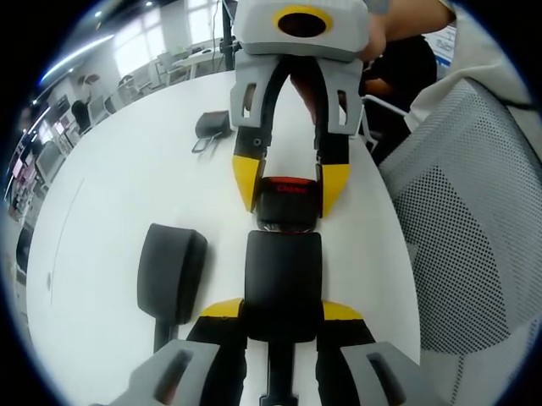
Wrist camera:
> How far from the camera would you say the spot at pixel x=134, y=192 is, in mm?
Its depth is about 178 mm.
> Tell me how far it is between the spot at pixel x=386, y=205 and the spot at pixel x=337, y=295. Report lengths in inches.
About 4.4 in.
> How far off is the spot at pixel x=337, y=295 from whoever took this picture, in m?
About 0.129 m from the camera.
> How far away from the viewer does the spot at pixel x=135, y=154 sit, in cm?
It's roughly 21.9 cm from the lens.
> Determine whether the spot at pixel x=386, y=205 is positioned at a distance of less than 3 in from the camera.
No
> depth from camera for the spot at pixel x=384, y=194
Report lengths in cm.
About 18.0 cm from the camera.
